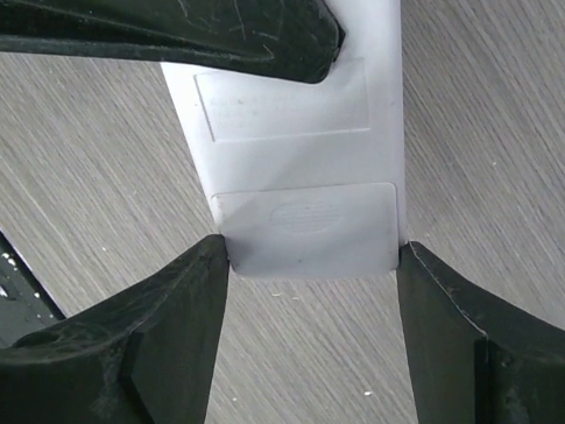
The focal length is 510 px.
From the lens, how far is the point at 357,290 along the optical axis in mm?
272

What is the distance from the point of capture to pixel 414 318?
12.0 cm

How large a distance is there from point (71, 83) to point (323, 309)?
0.587 feet

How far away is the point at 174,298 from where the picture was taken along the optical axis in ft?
0.32

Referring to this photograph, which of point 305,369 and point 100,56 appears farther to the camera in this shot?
point 305,369

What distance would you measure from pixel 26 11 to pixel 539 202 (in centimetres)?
23.3

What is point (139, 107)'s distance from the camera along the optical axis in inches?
10.43

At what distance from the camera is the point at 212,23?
0.09m

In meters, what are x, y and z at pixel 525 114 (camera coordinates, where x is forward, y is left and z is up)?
(0.233, -0.118, 0.047)

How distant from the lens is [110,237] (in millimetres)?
288

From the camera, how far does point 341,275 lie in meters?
0.15

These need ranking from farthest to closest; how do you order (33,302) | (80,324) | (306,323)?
(33,302), (306,323), (80,324)

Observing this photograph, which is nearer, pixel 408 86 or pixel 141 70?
pixel 408 86

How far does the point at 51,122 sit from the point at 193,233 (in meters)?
0.10

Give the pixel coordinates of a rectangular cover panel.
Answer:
(305, 227)

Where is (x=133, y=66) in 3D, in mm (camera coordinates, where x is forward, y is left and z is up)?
(259, 75, 74)

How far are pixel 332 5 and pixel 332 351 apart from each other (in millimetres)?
222

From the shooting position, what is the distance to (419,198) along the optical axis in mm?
253
